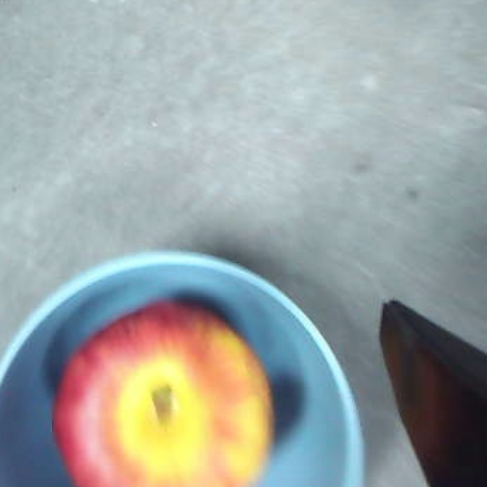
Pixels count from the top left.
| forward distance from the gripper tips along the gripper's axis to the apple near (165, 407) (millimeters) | 53 |
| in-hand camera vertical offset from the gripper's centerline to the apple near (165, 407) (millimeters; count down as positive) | +67 |
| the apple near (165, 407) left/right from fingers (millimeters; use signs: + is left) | +5 |
